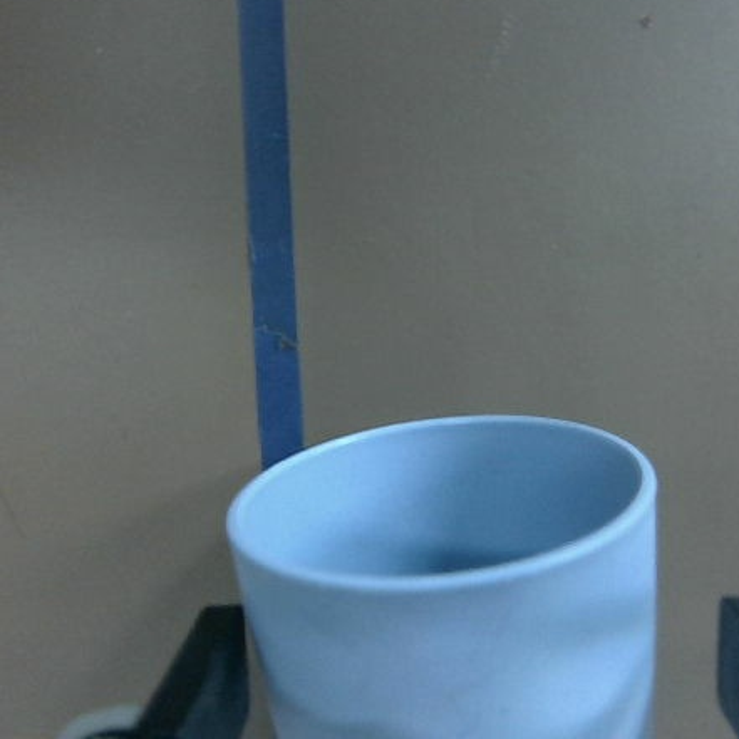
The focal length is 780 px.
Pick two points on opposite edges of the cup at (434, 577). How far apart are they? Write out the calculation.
True size ≈ 7.8 cm
Edge pixels: (238, 577), (656, 577)
Apparent size = 656 − 238 = 418 px
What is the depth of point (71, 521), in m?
0.17
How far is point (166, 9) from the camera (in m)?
0.17
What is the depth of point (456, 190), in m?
0.19
